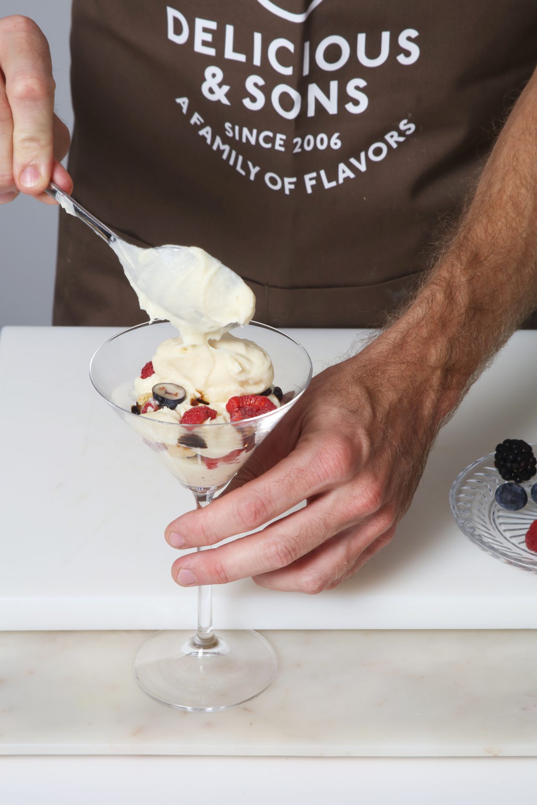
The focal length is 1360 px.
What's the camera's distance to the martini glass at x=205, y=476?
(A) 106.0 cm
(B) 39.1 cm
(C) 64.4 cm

(C) 64.4 cm

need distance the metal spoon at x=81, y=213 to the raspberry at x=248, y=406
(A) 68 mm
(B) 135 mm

(B) 135 mm

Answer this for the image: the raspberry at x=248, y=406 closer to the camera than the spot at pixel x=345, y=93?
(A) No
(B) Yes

(B) Yes

